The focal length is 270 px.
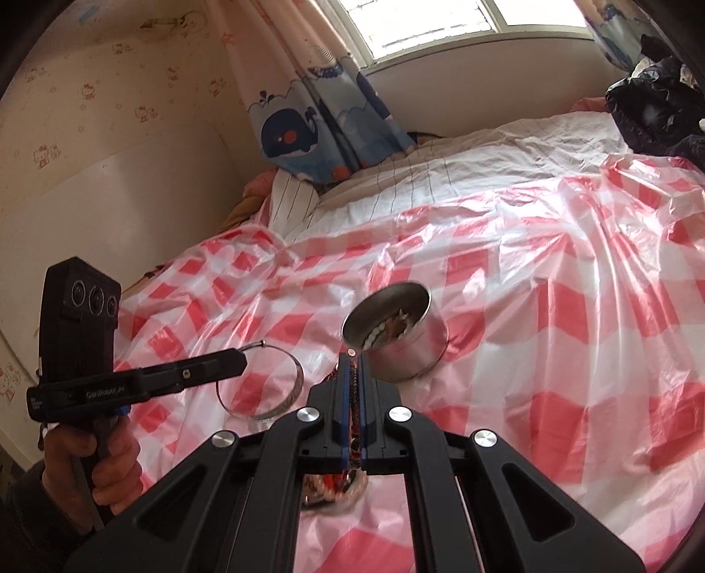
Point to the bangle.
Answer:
(282,388)

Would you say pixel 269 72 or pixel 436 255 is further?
pixel 269 72

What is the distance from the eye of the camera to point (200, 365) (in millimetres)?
144

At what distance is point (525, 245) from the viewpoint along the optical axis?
0.918 ft

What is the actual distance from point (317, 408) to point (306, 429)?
14 mm

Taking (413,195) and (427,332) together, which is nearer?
(427,332)

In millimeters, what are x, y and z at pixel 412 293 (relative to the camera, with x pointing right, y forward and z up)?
(62, 286, 2)

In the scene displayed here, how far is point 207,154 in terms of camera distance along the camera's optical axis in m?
1.06

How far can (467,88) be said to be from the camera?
74.9 centimetres

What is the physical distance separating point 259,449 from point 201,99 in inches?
63.98

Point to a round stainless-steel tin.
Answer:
(397,340)

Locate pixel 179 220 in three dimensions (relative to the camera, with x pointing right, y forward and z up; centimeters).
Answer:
(-74.0, 94.1, 32.0)

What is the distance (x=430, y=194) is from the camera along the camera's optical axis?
625mm

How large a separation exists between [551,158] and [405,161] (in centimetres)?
49.2

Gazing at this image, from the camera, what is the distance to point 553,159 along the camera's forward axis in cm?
47.1

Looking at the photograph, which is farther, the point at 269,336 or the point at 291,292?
the point at 291,292

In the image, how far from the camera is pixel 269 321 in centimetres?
39.7

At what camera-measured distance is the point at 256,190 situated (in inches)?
35.14

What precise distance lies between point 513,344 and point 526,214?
10.54 inches
